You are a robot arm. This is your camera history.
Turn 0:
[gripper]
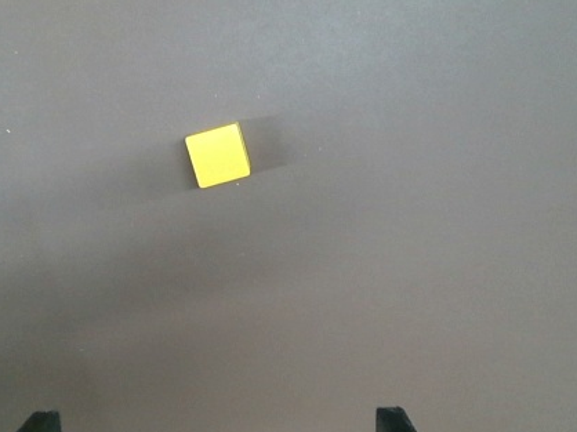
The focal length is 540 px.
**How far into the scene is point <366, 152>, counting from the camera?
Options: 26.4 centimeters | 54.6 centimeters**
54.6 centimeters

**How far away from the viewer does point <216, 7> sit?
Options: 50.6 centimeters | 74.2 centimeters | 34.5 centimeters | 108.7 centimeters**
50.6 centimeters

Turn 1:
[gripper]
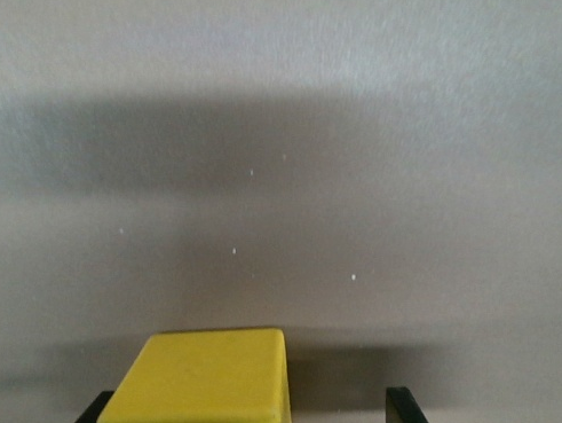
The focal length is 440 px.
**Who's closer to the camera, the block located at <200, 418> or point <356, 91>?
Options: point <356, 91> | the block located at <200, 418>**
the block located at <200, 418>

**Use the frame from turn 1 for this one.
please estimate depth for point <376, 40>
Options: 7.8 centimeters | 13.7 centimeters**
13.7 centimeters

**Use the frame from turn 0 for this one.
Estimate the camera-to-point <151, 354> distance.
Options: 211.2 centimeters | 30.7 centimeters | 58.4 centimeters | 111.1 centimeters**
58.4 centimeters

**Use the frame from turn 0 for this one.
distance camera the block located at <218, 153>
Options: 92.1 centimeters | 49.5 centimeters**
49.5 centimeters

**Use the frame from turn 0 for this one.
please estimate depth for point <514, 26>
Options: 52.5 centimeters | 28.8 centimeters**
52.5 centimeters

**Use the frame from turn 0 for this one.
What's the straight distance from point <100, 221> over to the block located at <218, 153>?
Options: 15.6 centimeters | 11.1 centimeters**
15.6 centimeters

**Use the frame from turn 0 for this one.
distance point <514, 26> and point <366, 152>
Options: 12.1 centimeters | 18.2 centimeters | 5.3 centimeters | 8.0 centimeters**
18.2 centimeters

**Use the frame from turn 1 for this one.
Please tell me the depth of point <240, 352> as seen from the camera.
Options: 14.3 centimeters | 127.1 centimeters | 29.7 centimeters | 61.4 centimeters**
14.3 centimeters

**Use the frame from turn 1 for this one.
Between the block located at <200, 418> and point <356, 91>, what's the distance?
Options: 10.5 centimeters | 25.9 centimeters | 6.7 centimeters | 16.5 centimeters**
10.5 centimeters

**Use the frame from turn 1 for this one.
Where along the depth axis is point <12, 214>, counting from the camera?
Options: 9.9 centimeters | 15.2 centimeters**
15.2 centimeters

